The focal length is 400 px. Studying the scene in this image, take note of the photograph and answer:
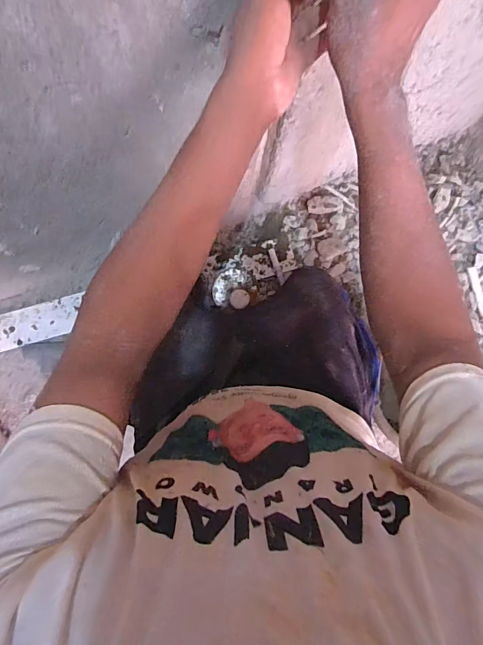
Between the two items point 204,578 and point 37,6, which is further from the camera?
point 37,6

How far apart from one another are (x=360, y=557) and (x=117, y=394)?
0.221 meters

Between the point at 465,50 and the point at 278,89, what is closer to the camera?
the point at 278,89

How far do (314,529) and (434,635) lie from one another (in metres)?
0.081

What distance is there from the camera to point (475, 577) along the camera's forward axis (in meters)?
0.206

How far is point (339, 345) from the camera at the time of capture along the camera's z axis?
69.7 cm

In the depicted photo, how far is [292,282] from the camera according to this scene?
78.7cm

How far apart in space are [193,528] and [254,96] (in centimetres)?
32.4

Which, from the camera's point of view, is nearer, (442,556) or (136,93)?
(442,556)

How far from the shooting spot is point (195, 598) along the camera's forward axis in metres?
0.205

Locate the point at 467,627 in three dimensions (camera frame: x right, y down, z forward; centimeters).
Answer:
(10.8, 14.6, 19.0)

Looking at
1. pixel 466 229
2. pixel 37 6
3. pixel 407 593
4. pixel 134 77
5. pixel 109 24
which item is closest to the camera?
pixel 407 593

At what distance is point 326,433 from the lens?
382mm

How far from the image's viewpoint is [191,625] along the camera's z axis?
7.64 inches

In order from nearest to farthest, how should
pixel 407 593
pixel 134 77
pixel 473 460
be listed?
pixel 407 593 → pixel 473 460 → pixel 134 77

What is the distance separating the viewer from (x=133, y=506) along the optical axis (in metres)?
0.256

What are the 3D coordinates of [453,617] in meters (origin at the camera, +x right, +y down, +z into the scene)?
(0.103, 0.144, 0.194)

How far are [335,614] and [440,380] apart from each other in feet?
0.633

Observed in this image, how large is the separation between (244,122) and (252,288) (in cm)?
53.7

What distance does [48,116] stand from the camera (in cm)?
42.8

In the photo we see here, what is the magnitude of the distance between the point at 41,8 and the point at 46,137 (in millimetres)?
161

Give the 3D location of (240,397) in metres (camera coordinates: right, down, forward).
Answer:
(-0.001, 0.095, 0.501)

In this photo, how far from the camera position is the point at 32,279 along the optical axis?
33.86 inches
